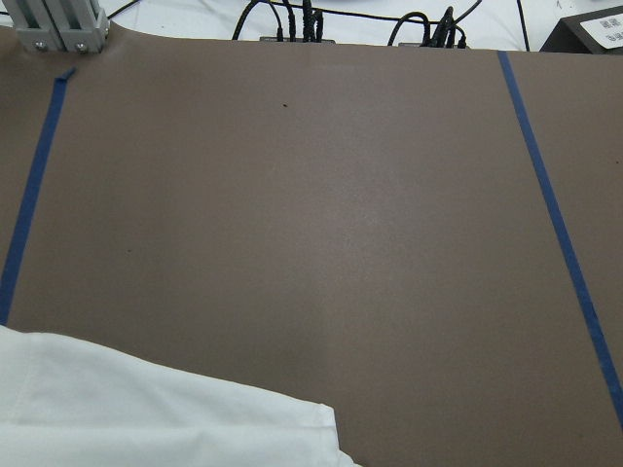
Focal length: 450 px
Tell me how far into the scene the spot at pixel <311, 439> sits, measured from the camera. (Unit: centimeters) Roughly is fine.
26 cm.
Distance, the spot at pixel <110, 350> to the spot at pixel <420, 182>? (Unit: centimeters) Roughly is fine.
25 cm.
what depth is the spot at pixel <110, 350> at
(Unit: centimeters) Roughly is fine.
28 cm.
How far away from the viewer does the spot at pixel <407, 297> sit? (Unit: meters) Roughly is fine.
0.31 m.
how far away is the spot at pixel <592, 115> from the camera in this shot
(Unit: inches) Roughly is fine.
16 in.
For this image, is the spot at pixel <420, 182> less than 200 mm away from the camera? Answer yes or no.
No.
